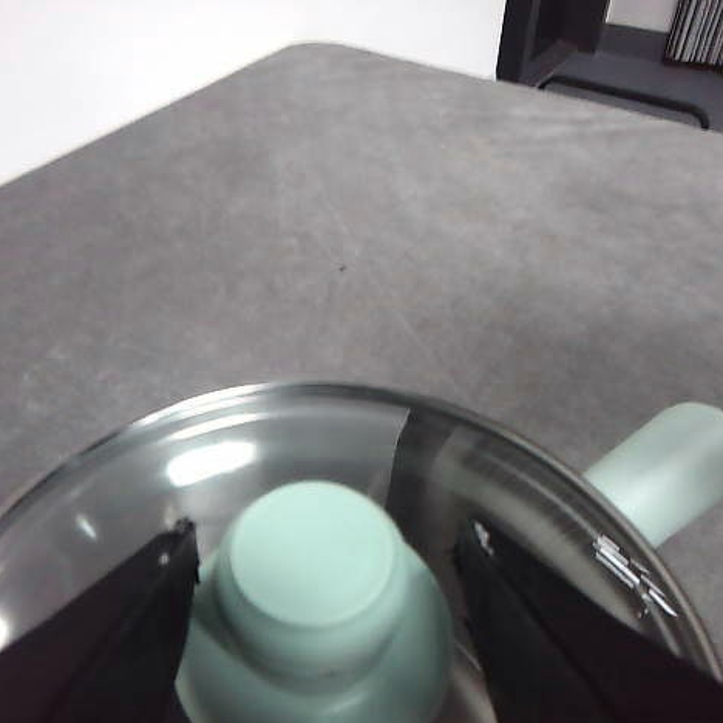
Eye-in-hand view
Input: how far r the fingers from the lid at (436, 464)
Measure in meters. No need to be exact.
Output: 0.07 m, roughly.
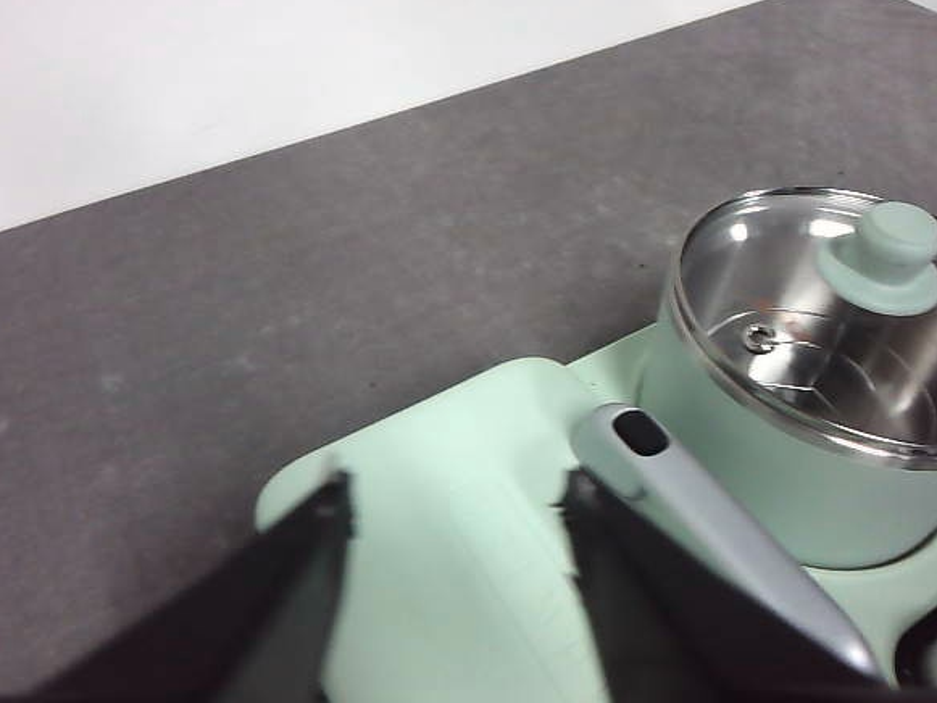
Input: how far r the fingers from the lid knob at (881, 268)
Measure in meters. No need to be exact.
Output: 0.24 m, roughly.
